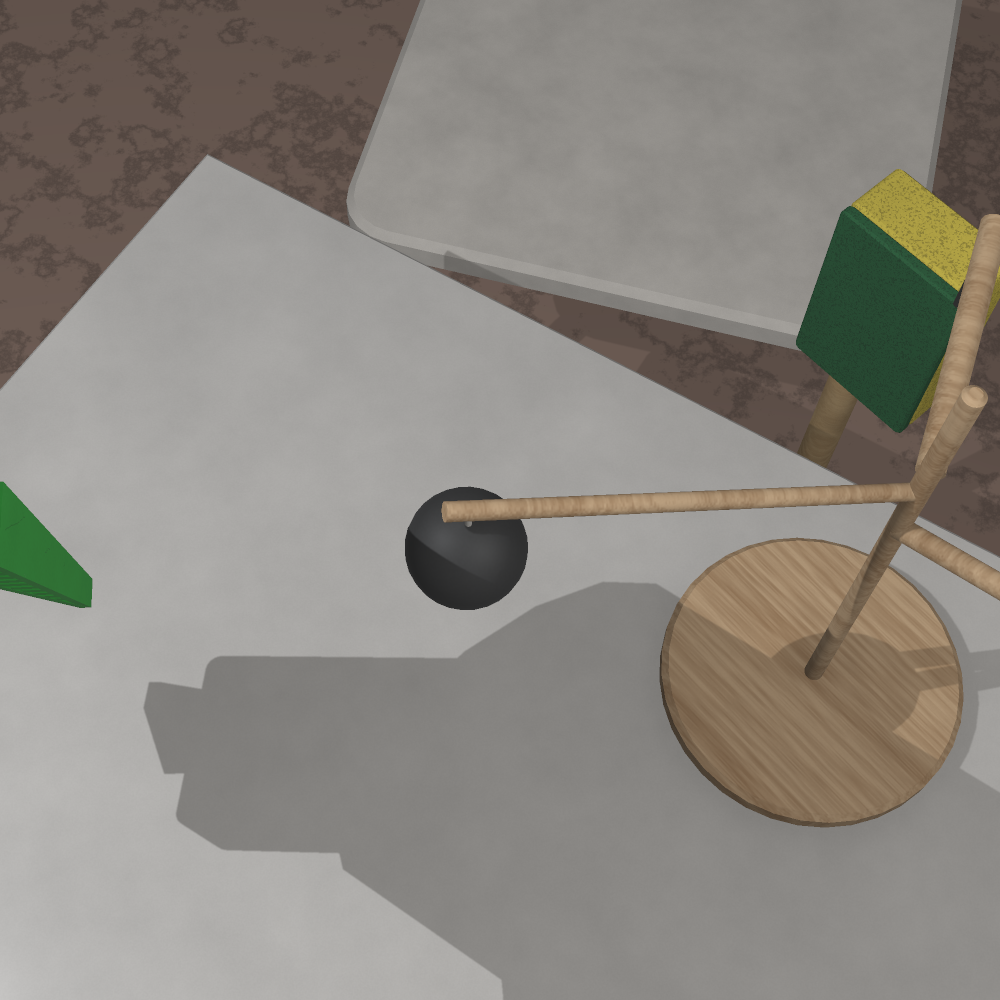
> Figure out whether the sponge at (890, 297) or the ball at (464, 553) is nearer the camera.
The ball.
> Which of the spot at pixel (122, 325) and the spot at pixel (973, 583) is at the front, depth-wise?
The spot at pixel (973, 583).
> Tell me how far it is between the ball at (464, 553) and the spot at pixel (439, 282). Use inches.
~13.8 inches.
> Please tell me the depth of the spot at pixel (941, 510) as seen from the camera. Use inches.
~62.8 inches.
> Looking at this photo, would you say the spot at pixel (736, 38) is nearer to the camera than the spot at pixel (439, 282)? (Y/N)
N.
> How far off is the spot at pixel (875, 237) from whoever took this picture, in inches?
~25.3 inches.
